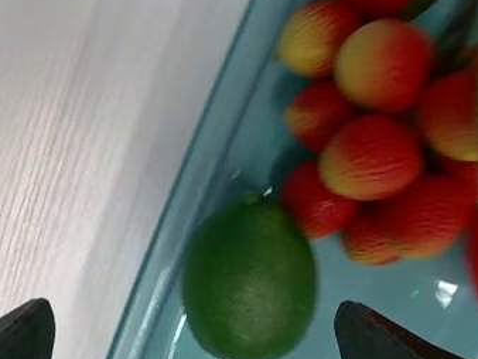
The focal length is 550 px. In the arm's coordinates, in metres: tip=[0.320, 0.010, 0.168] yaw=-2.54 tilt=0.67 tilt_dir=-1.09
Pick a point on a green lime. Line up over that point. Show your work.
Green lime: at (249, 279)
Going straight down, the gripper lands at: (174, 220)
Offset right in the picture ≈ 0.031 m
Offset up in the picture ≈ -0.017 m
Picture right, in the arm's axes = (cos(yaw), sin(yaw)) = (cos(-2.54), sin(-2.54)) = (-0.824, -0.566)
Picture up, in the arm's axes = (-sin(yaw), cos(yaw)) = (0.566, -0.824)
Move = offset right × picture right + offset up × picture up = 0.031 × (-0.824, -0.566) + (-0.017) × (0.566, -0.824) = (-0.035, -0.004) m
Target = tip + move = (0.320, 0.010) + (-0.035, -0.004) = (0.285, 0.006) m
Length of the move = √((-0.035)² + (-0.004)²) = 0.035 m
Lined up already (within 0.02 m)? 0.035 ≥ 0.02, so no
